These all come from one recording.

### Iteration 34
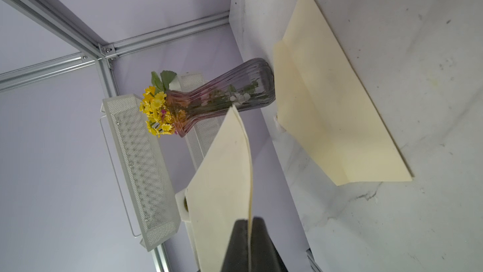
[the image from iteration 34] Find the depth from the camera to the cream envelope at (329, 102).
The depth is 291 millimetres.

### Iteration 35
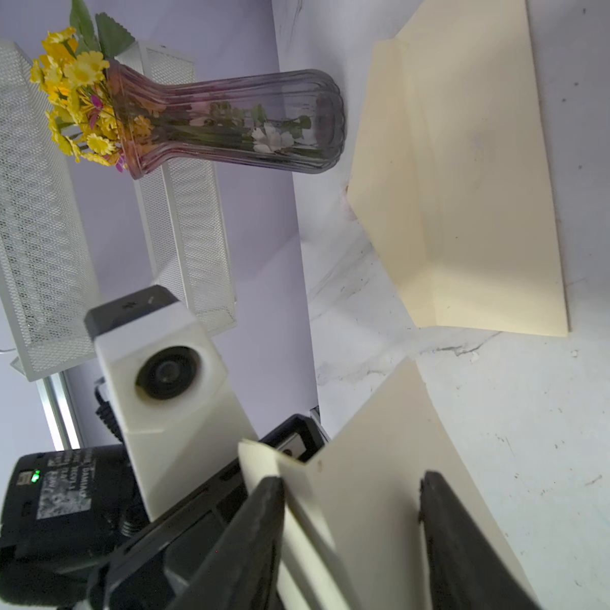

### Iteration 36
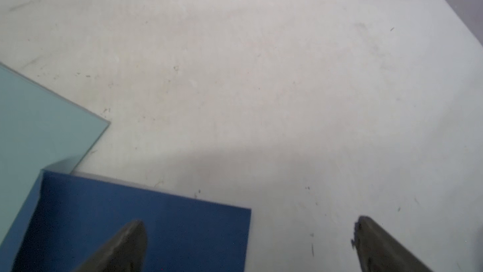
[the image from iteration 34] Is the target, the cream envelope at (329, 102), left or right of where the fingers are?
Hmm, right.
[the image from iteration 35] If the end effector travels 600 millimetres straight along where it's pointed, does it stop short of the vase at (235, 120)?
Nope.
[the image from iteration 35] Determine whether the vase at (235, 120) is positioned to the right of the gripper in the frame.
Nope.
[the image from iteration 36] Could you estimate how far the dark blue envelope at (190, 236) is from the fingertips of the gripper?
Distance is 35 millimetres.
